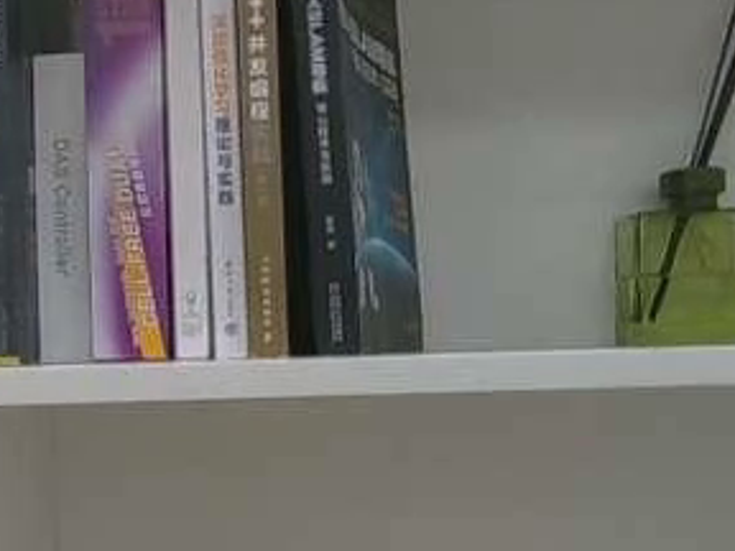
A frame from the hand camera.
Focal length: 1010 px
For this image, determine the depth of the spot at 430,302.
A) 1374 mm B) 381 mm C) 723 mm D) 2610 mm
C
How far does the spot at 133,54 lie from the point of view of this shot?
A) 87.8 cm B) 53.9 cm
B
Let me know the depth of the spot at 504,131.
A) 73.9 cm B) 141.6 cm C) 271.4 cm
A
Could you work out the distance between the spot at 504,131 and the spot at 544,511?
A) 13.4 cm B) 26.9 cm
B
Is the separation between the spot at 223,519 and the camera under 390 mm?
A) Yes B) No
B
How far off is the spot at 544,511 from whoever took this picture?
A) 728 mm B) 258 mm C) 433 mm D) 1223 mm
A
